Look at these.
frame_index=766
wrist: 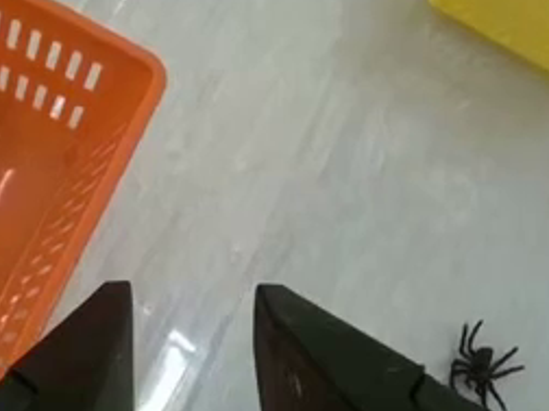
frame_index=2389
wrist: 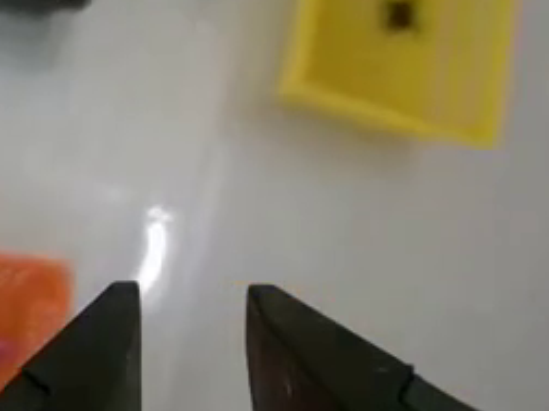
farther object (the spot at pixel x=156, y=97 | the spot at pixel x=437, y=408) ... the spot at pixel x=156, y=97
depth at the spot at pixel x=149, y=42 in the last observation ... 37.6cm
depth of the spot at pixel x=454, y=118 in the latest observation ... 41.0cm
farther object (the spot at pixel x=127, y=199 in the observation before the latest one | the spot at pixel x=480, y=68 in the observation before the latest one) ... the spot at pixel x=480, y=68 in the observation before the latest one
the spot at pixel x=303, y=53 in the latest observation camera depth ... 35.0cm
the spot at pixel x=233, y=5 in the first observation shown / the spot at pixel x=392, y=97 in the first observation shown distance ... 7.6cm
